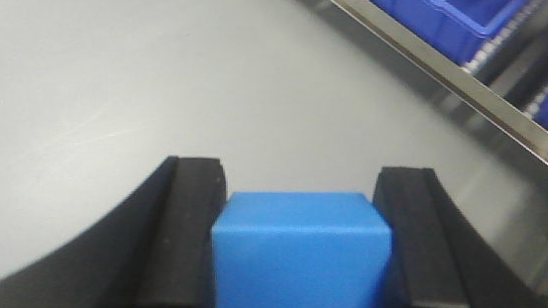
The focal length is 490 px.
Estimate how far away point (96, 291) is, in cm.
7.3
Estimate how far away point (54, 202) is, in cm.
112.9
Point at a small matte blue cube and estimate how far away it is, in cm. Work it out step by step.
Position in the image: (301, 257)
Edge pixels: (215, 272), (384, 272)
Size in the image = 384 - 215 = 169 px
Actual size ≈ 3.5 cm
Distance = focal length * actual size / size in the image = 490 * 3.5 / 169 = 10.1 cm
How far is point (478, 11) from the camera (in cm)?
130.2
